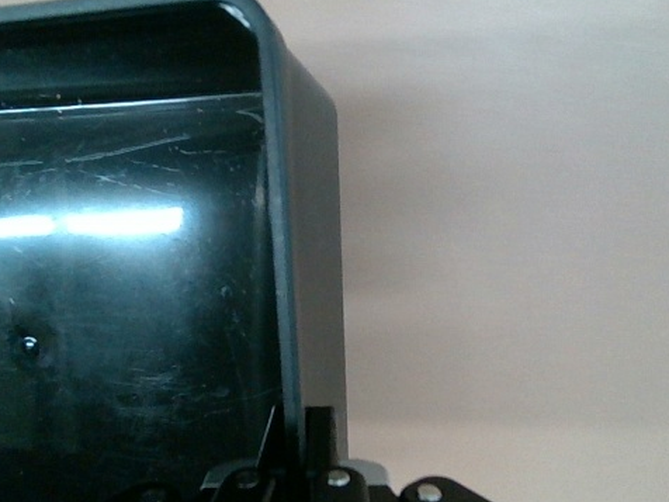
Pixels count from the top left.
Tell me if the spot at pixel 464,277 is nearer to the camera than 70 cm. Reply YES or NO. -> YES.
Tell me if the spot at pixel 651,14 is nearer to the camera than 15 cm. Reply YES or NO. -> NO.
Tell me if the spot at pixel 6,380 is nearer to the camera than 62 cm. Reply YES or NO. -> YES.
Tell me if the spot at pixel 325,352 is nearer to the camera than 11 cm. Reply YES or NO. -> NO.
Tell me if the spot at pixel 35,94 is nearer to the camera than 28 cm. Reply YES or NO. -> YES.
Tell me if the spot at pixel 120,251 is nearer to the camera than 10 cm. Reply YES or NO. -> NO.
